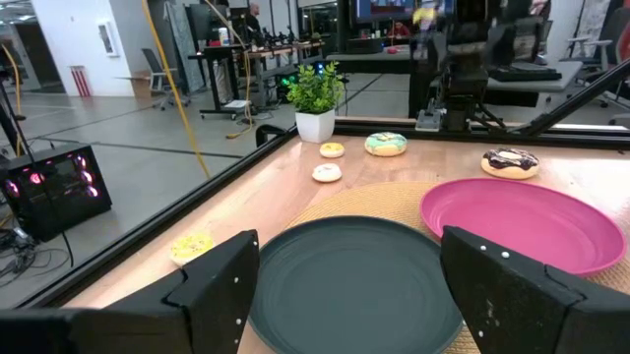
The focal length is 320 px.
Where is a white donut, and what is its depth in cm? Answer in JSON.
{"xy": [327, 172], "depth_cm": 54.1}
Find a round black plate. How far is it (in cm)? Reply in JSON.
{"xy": [352, 296], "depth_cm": 29.0}
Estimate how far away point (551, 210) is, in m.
0.390
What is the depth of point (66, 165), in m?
2.161
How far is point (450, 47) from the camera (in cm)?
50.1
